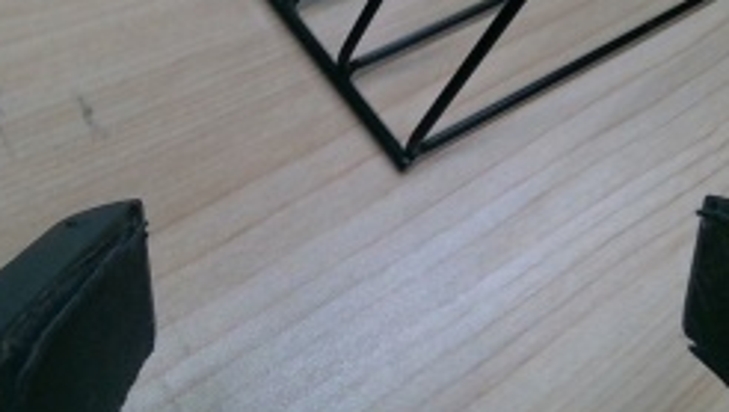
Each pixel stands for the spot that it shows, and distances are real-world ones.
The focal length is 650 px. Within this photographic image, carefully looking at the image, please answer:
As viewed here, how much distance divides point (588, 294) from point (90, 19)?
6.19 inches

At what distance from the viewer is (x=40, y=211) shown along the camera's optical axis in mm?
156

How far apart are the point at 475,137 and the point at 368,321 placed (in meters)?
0.061

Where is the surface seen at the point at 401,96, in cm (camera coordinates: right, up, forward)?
(1.0, 3.1, 18.3)

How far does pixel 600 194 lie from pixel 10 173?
0.503ft

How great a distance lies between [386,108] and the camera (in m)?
0.180

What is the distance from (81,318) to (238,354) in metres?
0.074

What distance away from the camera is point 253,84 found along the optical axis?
7.08 inches

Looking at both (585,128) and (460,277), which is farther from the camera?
(585,128)

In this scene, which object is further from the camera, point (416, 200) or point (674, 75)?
point (674, 75)

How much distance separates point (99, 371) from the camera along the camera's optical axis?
80mm

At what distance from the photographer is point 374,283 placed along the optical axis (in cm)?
15.6

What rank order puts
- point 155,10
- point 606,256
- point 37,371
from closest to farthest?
point 37,371, point 606,256, point 155,10

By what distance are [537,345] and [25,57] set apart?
0.156 m

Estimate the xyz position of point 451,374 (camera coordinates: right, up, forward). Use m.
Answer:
(0.020, -0.038, 0.147)

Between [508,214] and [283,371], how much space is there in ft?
0.229

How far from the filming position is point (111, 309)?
8.2cm

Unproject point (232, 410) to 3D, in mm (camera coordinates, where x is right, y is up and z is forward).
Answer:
(-29, -44, 140)

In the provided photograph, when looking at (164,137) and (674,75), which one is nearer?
(164,137)

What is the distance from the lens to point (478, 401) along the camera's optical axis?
145mm

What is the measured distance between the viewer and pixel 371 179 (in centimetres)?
17.0

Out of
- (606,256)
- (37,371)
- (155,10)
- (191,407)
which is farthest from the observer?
(155,10)

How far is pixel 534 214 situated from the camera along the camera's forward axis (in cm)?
16.9
